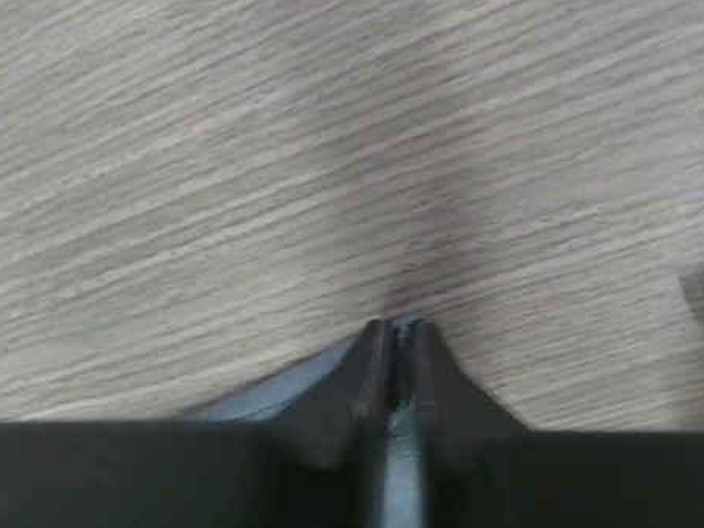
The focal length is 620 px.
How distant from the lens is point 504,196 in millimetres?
138

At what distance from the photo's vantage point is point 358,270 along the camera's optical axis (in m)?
0.15

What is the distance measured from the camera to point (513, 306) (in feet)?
0.47

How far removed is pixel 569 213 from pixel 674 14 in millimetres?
46

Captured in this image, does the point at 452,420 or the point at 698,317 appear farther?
the point at 698,317

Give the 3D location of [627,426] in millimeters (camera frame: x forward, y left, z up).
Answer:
(144, -67, -40)

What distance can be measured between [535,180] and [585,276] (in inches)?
0.99

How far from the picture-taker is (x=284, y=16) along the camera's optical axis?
0.460 ft

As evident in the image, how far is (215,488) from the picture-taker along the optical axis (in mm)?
36

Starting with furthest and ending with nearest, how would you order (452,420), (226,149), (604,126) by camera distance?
1. (226,149)
2. (604,126)
3. (452,420)

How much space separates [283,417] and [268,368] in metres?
0.08

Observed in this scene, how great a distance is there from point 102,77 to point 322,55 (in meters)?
0.06

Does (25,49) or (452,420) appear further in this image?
(25,49)

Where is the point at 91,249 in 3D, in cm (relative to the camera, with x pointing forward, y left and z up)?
(16.9, 6.8, 0.4)

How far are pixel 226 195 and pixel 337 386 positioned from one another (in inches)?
2.83

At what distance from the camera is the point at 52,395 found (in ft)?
0.61

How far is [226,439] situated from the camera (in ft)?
0.12

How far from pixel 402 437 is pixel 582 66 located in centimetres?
9.9

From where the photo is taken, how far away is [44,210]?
0.555 ft

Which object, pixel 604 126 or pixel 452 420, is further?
pixel 604 126

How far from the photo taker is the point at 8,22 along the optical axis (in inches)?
6.21

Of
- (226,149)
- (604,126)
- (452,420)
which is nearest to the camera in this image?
(452,420)

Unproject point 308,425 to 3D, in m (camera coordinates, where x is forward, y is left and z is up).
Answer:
(0.083, 0.006, -0.022)
